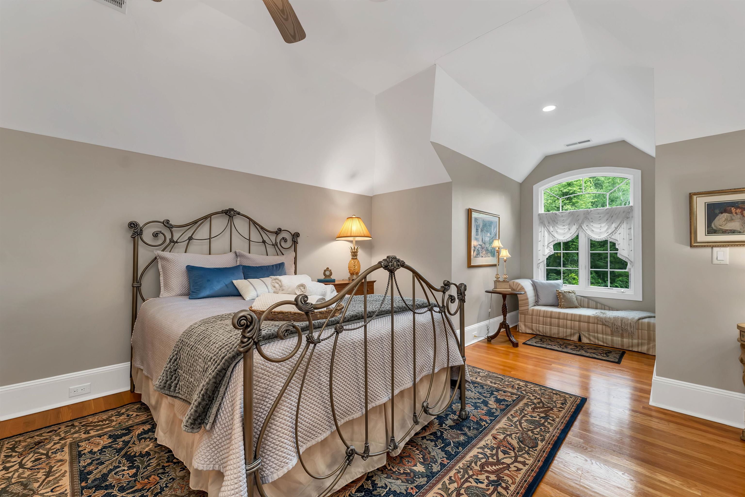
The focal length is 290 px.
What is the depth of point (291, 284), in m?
2.12
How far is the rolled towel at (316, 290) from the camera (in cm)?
212.7
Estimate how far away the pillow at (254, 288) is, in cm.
258.5
